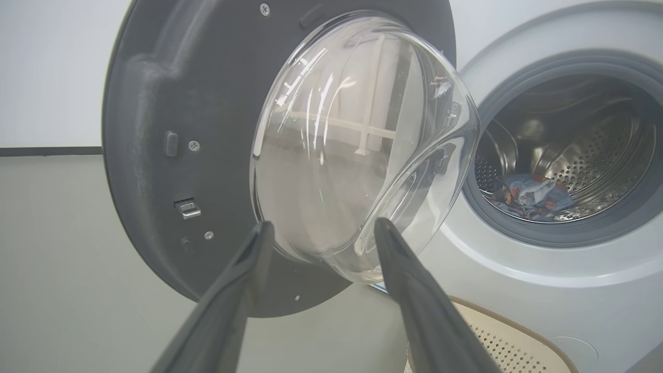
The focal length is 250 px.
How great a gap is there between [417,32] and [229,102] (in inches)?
9.13

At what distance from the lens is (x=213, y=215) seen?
18.6 centimetres

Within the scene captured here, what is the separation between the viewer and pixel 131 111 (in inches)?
5.46

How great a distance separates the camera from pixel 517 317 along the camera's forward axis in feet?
1.72

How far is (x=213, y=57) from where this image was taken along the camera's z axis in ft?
0.49

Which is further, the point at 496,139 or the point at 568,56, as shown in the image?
the point at 496,139

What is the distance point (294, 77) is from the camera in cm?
19.0

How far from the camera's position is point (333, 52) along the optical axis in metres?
0.20

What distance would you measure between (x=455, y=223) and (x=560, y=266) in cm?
20.3

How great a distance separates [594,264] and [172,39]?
27.29 inches

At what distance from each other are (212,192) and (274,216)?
0.200 ft

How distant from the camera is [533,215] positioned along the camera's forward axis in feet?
1.84

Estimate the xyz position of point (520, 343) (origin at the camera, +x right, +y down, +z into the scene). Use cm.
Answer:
(38.2, 33.0, 48.5)

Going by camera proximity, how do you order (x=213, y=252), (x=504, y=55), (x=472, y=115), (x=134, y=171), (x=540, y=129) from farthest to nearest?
(x=540, y=129), (x=504, y=55), (x=472, y=115), (x=213, y=252), (x=134, y=171)

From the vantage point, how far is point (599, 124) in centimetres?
59.4

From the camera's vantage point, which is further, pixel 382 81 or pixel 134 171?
pixel 382 81

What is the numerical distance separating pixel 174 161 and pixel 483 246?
0.58 metres

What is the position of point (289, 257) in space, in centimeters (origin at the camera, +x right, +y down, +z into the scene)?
(-4.4, 8.2, 26.4)

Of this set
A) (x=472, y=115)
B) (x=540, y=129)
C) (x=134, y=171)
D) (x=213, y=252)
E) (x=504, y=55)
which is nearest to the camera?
(x=134, y=171)

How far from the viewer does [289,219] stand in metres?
0.23

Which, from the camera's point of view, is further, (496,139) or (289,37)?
(496,139)

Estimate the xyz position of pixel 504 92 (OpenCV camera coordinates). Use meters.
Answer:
(0.295, -0.150, 0.419)

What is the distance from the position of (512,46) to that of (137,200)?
52.6 cm
